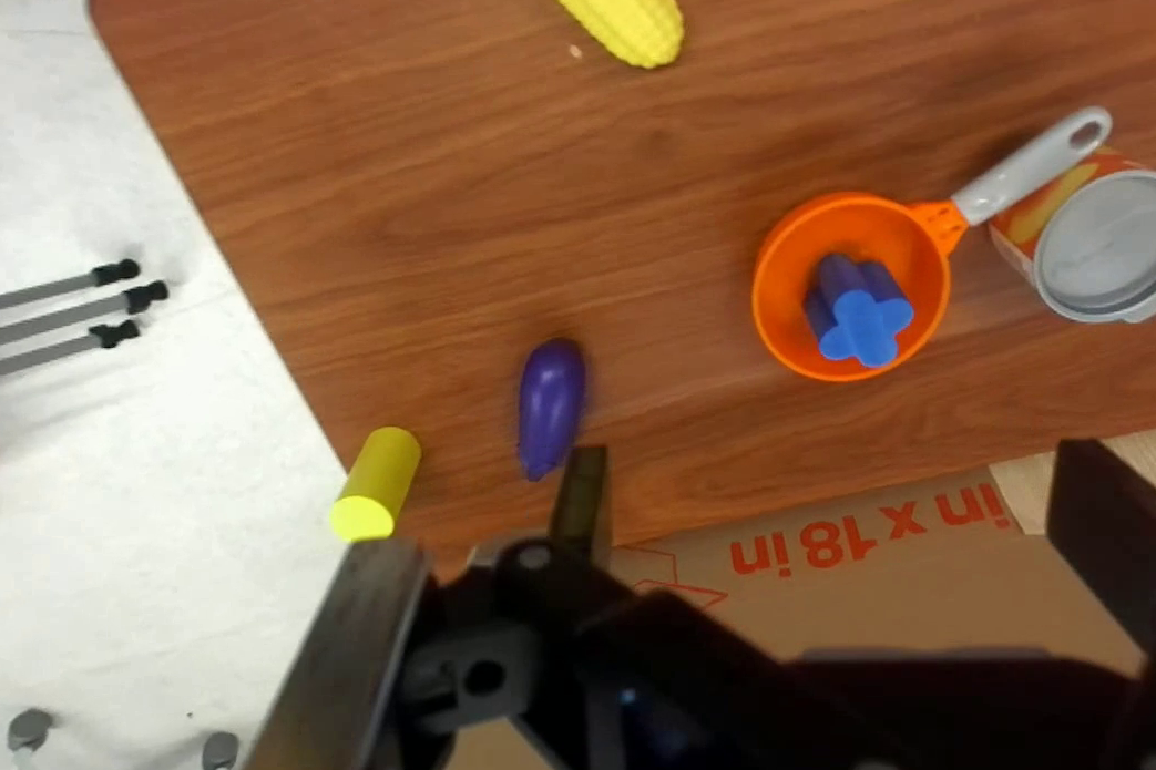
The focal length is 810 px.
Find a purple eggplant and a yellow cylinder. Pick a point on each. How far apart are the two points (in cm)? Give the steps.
Purple eggplant: at (552, 403), depth ≈ 41.2 cm
Yellow cylinder: at (378, 479), depth ≈ 42.3 cm
Offset across the image ≈ 10.0 cm
Depth offset = 42.3 - 41.2 = 1.1 cm
Distance = √(offset across the image² + depth offset²) = √(10.0² + 1.1²) = 10.1 cm
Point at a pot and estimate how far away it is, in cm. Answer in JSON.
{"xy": [780, 287], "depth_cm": 40.8}
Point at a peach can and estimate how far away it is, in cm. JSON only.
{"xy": [1116, 244], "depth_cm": 33.9}
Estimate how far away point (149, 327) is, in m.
1.278
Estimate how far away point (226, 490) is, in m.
1.452
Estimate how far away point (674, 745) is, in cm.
8.5
